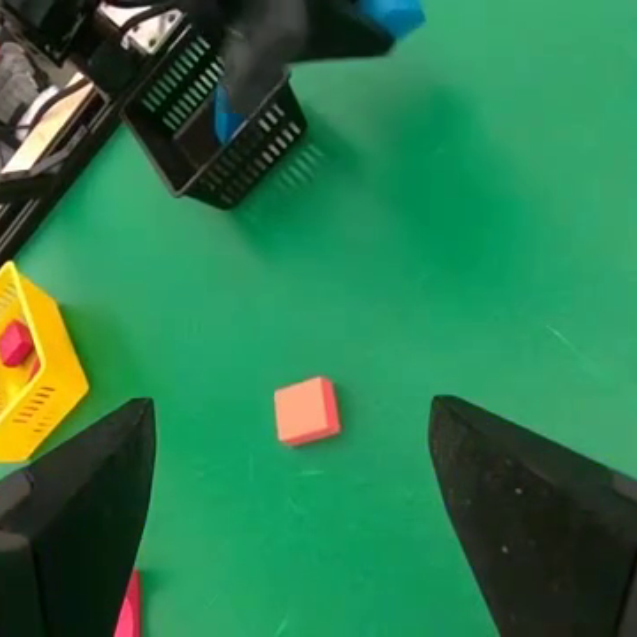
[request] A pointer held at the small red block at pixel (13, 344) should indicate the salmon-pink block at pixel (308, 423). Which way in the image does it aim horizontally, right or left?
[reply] right
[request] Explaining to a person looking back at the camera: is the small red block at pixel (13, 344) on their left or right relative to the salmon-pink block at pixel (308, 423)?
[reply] right
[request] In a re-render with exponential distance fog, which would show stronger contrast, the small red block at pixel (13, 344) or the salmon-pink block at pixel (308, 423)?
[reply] the salmon-pink block
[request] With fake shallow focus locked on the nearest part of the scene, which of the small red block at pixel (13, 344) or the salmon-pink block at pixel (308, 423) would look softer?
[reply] the small red block
